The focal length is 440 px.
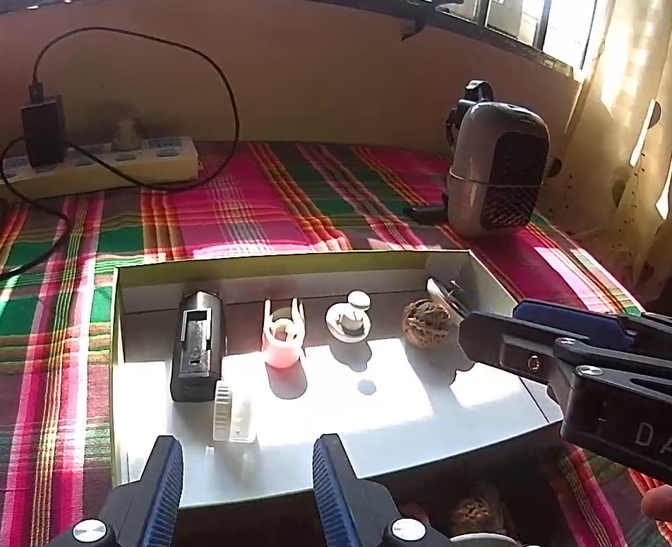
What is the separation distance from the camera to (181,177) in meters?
0.403

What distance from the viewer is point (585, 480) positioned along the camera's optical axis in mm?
207

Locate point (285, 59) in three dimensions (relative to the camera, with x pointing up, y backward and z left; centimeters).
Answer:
(26.9, -49.7, 5.0)

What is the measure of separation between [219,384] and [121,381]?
54 millimetres

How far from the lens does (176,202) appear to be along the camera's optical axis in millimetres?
371

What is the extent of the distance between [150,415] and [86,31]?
44.3 cm

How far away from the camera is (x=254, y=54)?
1.577 ft

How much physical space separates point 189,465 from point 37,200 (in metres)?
0.326

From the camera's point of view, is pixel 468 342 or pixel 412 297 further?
pixel 412 297

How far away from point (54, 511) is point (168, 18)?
0.494 m

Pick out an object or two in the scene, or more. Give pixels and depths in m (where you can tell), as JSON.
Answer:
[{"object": "white ribbed cap", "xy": [232, 415], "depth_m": 0.171}, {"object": "walnut", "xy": [428, 320], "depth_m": 0.254}, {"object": "pink clip", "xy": [284, 333], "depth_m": 0.235}, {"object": "white knob", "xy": [351, 320], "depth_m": 0.249}, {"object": "black cylinder", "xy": [199, 345], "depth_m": 0.205}, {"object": "tray", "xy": [394, 464]}]

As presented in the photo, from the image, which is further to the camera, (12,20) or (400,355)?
(12,20)

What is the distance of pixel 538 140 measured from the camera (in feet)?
1.260

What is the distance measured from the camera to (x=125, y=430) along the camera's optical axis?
0.169m

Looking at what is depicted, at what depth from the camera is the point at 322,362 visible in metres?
0.239

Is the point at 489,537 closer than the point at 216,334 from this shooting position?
Yes

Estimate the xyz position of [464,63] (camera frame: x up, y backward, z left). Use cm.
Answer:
(31.6, -58.4, -20.5)

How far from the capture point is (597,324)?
0.518 ft
